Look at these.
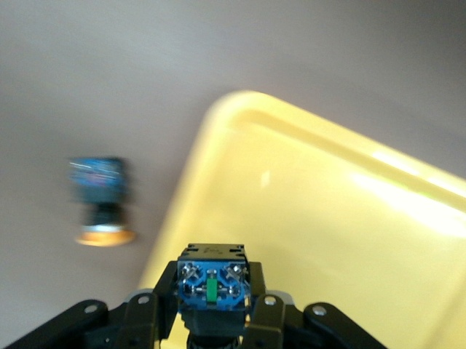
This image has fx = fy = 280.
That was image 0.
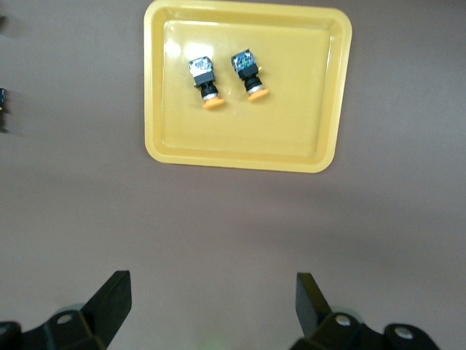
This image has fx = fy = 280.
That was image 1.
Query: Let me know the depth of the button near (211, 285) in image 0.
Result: around 13.0 centimetres
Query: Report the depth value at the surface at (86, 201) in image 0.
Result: around 25.0 centimetres
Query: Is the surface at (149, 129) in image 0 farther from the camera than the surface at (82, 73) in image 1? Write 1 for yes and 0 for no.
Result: 0
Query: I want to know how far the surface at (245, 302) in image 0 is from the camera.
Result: around 13.2 centimetres
